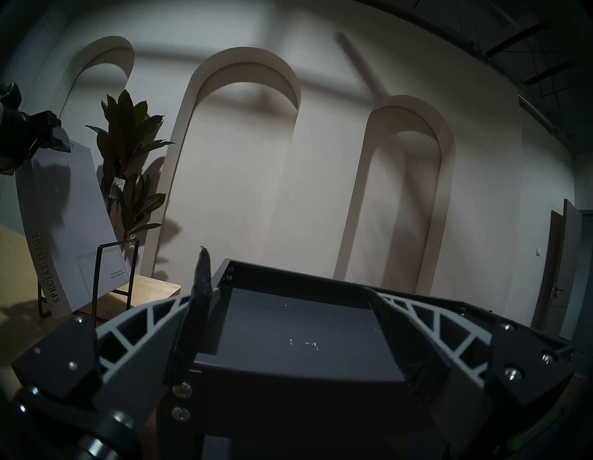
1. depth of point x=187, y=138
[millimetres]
1627
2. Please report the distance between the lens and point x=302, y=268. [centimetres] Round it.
154
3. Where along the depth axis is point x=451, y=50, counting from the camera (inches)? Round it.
65
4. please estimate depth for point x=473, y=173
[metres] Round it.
1.67
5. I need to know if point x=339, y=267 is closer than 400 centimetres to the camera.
yes
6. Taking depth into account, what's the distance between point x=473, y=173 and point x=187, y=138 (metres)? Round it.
2.30
